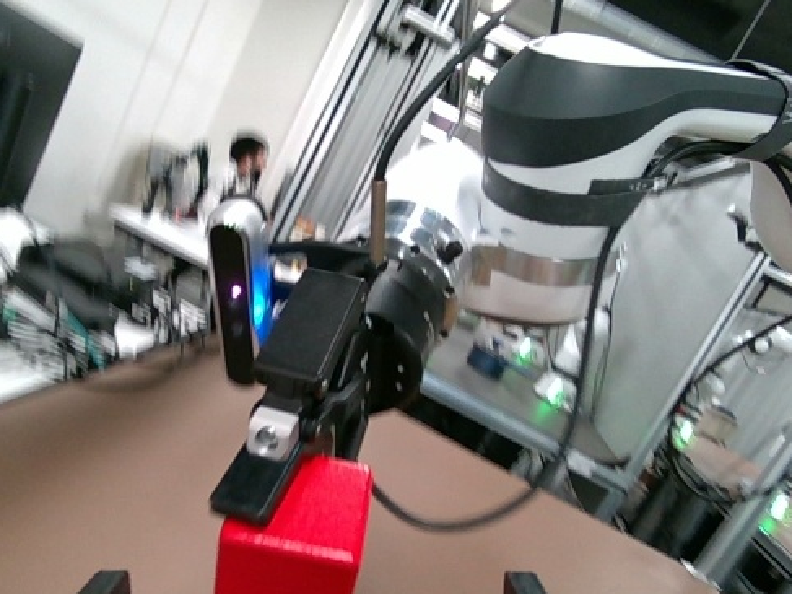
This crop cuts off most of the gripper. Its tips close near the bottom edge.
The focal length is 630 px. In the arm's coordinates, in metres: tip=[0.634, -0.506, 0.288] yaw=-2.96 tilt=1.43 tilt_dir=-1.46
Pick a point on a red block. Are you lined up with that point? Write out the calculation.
Red block: at (293, 549)
Spot straight below the gripper: below the image
Offset right in the image ≈ 0.005 m
Offset up in the image ≈ 0.092 m
Image right, in the arm's axes = (cos(yaw), sin(yaw)) = (cos(-2.96), sin(-2.96)) = (-0.984, -0.181)
Image up, in the arm's axes = (-sin(yaw), cos(yaw)) = (0.181, -0.984)
Move = offset right · image right + offset up · image up = 0.005 · (-0.984, -0.181) + 0.092 · (0.181, -0.984) = (0.012, -0.091) m
Target = tip + move = (0.634, -0.506) + (0.012, -0.091) = (0.646, -0.597) m
Distance to move = √(0.012² + (-0.091)²) = 0.092 m
Lined up (within 0.02 m)? 0.092 ≥ 0.02, so no
